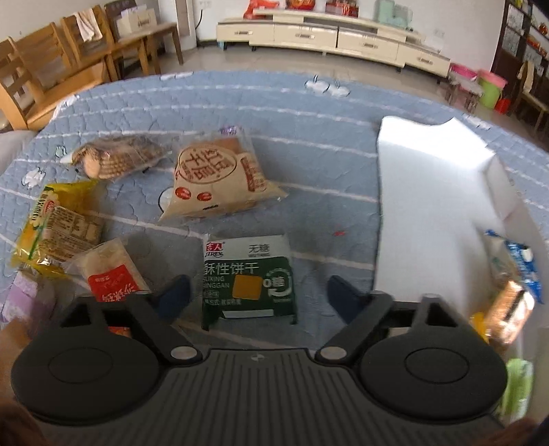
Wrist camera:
(1) Can you tell how far the green-and-white biscuit packet seen at 249,280 is from the camera? (Unit: inches)
Solution: Around 5.5 inches
(2) From the white box seen at 432,172, how far is the surface at 127,19? (Unit: inches)
Solution: Around 87.1 inches
(3) What distance separates the white box seen at 432,172 from the camera? (Unit: inches)
Solution: Around 8.9 inches
(4) how far away is the surface at 338,132 from the camera in this shot
(Unit: inches)
Solution: Around 10.7 inches
(5) Depth to the surface at 127,19, please. (Unit: inches)
Solution: Around 52.6 inches
(6) From where the camera is, is the surface at 288,15 the more distant one compared to the surface at 259,326? Answer yes or no.
Solution: Yes
(7) Tell me how far into the scene the surface at 382,259 sits, measured from the camera. (Unit: inches)
Solution: Around 6.6 inches
